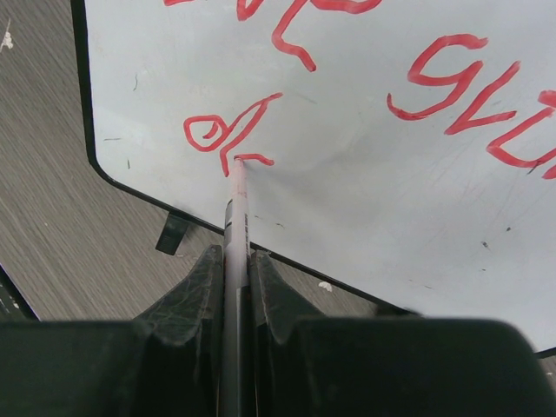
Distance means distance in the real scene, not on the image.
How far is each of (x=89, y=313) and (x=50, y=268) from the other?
43mm

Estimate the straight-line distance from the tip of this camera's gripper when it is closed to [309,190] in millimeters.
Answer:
58

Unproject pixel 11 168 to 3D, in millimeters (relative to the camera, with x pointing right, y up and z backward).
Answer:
(-190, 29, -251)

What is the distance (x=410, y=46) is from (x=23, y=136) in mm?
255

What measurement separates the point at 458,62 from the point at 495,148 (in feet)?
0.125

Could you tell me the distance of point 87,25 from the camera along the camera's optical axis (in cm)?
14.8

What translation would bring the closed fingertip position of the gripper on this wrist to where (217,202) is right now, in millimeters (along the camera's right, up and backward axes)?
(-19, 23, -66)

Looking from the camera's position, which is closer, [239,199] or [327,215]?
[239,199]

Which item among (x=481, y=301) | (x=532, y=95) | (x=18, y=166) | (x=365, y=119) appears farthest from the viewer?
(x=18, y=166)

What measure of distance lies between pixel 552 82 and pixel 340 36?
6.6cm

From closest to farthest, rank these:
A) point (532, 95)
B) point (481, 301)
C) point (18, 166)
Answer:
point (532, 95), point (481, 301), point (18, 166)

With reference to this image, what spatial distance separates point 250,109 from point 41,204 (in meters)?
0.187

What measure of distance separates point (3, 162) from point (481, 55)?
0.288 meters

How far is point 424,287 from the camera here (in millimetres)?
220

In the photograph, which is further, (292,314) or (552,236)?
(552,236)

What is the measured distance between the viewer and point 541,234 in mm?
169

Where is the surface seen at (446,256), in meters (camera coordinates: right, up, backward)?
(0.084, -0.024, -0.196)

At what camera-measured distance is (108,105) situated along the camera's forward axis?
0.589ft

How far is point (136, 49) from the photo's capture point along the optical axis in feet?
0.495

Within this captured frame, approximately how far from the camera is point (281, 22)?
12.9cm

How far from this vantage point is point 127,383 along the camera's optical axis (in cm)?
3.4

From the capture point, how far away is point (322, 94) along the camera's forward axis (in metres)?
0.146

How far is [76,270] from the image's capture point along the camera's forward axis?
0.259 m

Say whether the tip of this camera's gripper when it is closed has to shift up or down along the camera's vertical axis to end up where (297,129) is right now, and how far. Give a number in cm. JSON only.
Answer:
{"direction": "up", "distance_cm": 5.3}

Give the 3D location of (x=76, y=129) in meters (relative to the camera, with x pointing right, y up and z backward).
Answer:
(-0.141, 0.056, -0.251)

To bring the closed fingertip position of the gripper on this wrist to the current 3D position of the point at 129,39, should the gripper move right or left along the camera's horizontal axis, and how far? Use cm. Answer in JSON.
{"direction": "left", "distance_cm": 4.4}

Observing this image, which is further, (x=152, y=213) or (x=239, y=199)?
(x=152, y=213)
